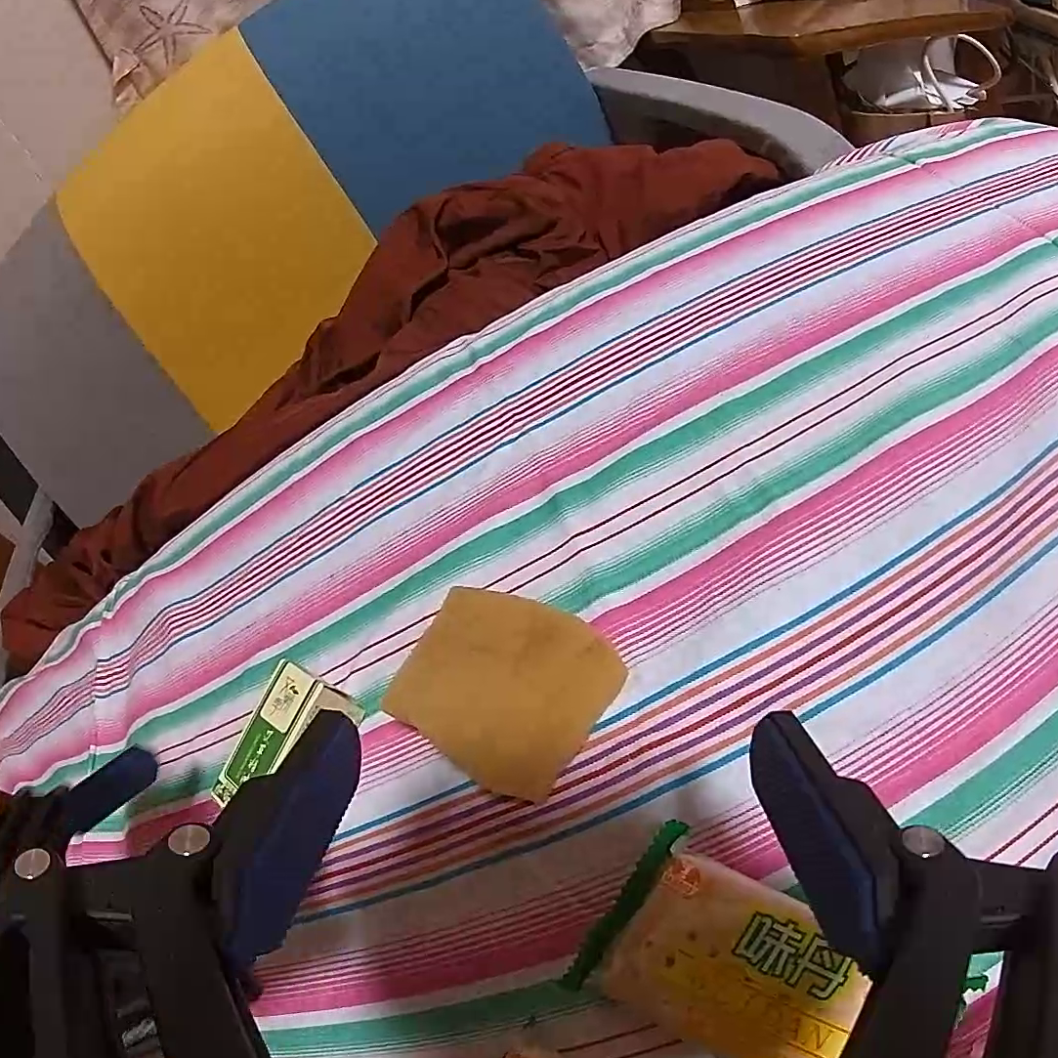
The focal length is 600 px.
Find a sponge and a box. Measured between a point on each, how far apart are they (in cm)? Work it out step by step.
Sponge: pixel (509, 690), depth ~ 18.3 cm
Box: pixel (279, 724), depth ~ 21.1 cm
Offset across the image ~ 9.6 cm
Depth offset = 21.1 - 18.3 = 2.8 cm
Distance = sqrt(offset across the image**2 + depth offset**2) = sqrt(9.6**2 + 2.8**2) = 10.0 cm
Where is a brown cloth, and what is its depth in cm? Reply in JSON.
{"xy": [460, 270], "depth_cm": 41.9}
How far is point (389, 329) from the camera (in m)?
0.424
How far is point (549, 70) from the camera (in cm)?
58.3
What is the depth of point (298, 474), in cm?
33.9
